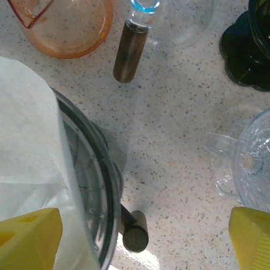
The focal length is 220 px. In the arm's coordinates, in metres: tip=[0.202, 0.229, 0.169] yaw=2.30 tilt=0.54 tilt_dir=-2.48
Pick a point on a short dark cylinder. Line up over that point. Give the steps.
Short dark cylinder: at (135, 237)
Where the gripper would land: (138, 179)
Error right in the image ~ -0.004 m
Error up in the image ~ -0.031 m
Image right, in the arm's axes = (cos(yaw), sin(yaw)) = (cos(2.30), sin(2.30)) = (-0.666, 0.746)
Image up, in the arm's axes = (-sin(yaw), cos(yaw)) = (-0.746, -0.666)
Move = error right * image right + error up * image up = -0.004 * (-0.666, 0.746) + (-0.031) * (-0.746, -0.666) = (0.026, 0.018) m
Goal = tip + move = (0.202, 0.229) + (0.026, 0.018) = (0.228, 0.247) m
Distance to move = sqrt(0.026**2 + 0.018**2) = 0.032 m
Lined up before moving (within 0.02 m)? 0.032 >= 0.02, so no
